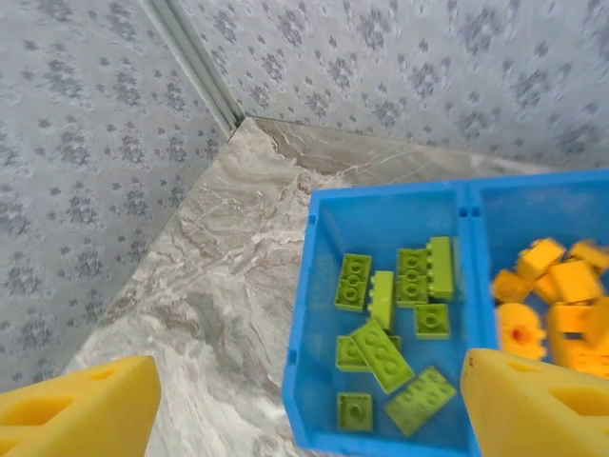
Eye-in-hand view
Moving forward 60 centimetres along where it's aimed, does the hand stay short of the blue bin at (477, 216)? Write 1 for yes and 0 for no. 0
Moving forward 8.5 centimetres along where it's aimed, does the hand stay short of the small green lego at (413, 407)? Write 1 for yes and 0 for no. 1
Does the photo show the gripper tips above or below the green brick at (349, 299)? The gripper tips appear below the green brick at (349, 299) in the photo.
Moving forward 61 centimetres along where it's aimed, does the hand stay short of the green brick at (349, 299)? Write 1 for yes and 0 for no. 0
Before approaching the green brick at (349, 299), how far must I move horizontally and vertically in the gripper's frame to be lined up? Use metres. The alignment correction needed for the green brick at (349, 299) in the gripper frame is 0.05 metres to the right and 0.18 metres down.
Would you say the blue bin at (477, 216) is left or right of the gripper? Pretty sure it's right.
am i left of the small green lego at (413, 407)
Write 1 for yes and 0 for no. 1
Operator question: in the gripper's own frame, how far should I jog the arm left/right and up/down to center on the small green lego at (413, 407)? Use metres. It's 0.10 metres to the right and 0.23 metres down.
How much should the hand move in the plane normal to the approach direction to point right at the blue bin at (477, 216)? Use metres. To line the gripper up with the blue bin at (477, 216) in its own frame, it should move 0.15 metres to the right and 0.06 metres down.
